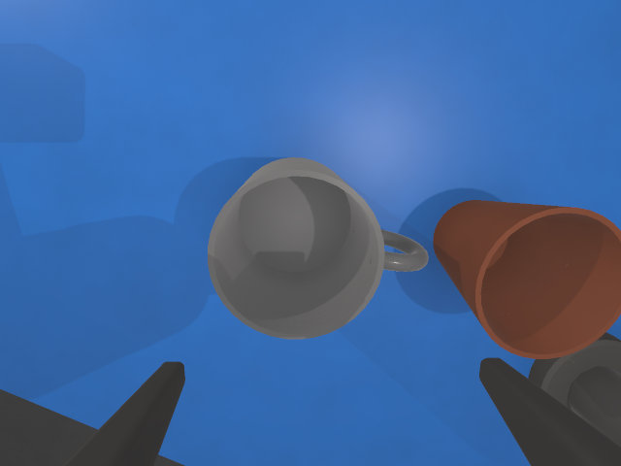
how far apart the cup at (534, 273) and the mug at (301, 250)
approx. 16 cm
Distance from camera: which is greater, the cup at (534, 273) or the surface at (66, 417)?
the surface at (66, 417)
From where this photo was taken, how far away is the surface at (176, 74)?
approx. 27 cm
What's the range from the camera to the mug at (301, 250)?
approx. 30 cm
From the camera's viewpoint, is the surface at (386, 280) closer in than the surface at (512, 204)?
no
